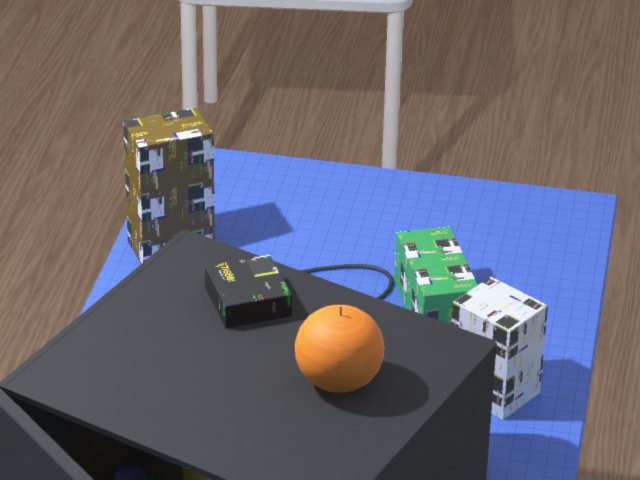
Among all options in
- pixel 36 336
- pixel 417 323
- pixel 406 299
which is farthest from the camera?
pixel 36 336

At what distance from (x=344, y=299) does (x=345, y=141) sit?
88.96 inches

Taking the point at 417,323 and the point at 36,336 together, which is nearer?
the point at 417,323

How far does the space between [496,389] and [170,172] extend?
0.475 metres

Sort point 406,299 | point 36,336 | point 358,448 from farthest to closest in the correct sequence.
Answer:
point 36,336
point 406,299
point 358,448

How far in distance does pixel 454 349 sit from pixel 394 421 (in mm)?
129

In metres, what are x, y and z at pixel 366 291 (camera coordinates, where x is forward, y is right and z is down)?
(2.601, 0.055, 0.061)

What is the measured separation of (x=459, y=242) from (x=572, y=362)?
0.267m

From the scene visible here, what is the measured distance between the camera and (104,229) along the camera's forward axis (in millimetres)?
4167

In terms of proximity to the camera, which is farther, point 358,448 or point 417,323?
point 417,323

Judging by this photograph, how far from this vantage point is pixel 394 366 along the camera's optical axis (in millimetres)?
2113

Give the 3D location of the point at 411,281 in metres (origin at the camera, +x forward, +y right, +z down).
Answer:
(2.530, 0.105, 0.048)

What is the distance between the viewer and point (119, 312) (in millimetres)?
2178

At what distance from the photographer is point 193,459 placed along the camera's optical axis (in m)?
1.992

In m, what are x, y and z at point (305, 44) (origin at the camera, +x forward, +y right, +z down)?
(4.780, -0.032, -0.425)

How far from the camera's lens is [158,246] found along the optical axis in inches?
103.21

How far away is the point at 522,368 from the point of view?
7.840ft

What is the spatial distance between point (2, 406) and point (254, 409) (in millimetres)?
235

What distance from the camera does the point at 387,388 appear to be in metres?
2.084

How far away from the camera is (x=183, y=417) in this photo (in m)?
2.042

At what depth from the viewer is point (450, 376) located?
210.1 centimetres

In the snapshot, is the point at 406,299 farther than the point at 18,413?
Yes

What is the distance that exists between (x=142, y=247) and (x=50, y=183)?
1.718 metres
